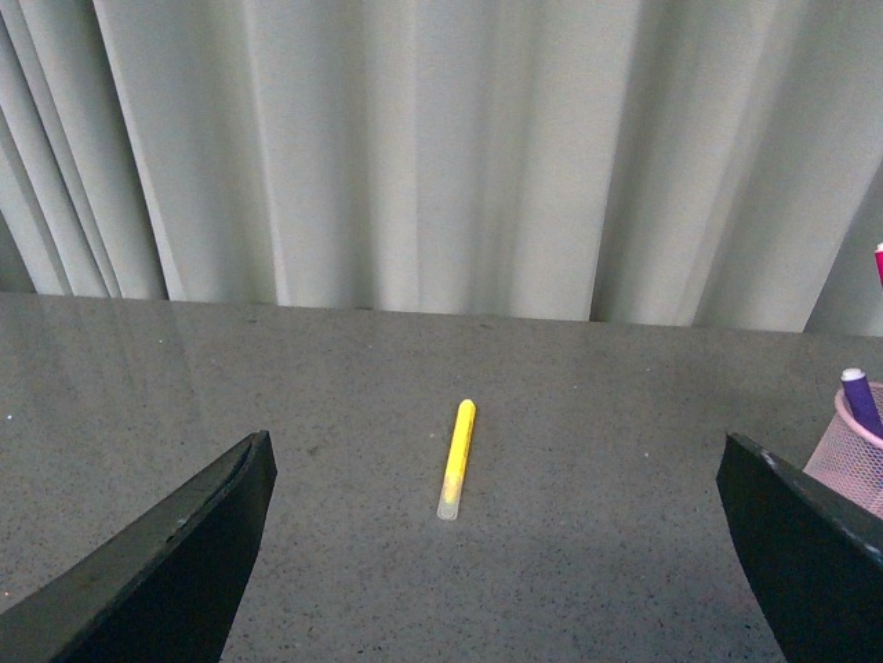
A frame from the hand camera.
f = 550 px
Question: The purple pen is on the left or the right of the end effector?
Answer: right

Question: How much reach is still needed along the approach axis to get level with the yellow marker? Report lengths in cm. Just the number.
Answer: 22.7

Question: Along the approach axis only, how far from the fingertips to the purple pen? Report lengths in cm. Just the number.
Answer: 25.0

